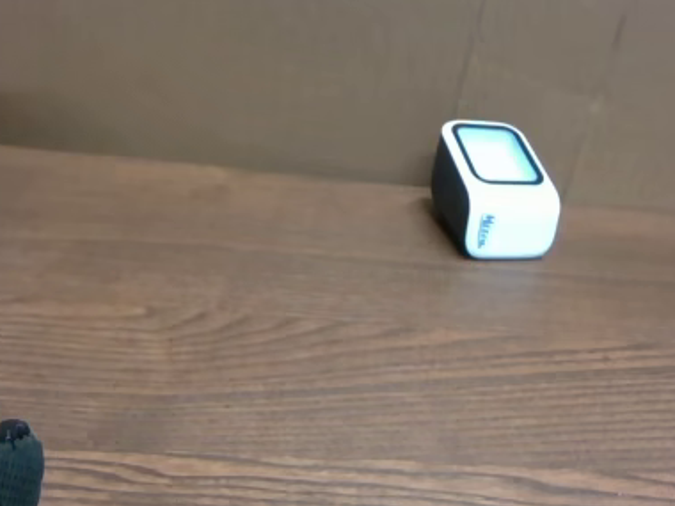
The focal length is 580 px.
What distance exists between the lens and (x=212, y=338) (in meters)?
0.375

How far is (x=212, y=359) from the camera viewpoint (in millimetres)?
358

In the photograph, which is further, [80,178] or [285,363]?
[80,178]

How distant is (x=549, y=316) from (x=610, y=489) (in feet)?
0.517

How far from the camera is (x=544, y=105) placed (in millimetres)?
601

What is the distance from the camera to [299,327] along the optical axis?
395mm

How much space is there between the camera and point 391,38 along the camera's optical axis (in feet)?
1.852

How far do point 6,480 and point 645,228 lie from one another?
2.170ft

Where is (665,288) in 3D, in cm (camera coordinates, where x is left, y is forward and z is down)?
(-29.3, 50.9, 3.2)

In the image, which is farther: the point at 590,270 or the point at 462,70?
the point at 462,70

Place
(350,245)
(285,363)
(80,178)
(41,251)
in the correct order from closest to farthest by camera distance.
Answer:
(285,363) < (41,251) < (350,245) < (80,178)

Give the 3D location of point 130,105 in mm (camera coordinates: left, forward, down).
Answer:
(215, 600, -153)

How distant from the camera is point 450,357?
39.0 cm

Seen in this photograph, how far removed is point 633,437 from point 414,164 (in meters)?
0.366

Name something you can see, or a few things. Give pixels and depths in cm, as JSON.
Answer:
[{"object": "cardboard wall", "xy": [306, 36], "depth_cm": 56.4}, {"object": "white scanner", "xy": [496, 190], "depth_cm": 49.2}]

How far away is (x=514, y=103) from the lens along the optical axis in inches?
23.59

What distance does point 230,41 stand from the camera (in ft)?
1.861

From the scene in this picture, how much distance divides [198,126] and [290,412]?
379 mm
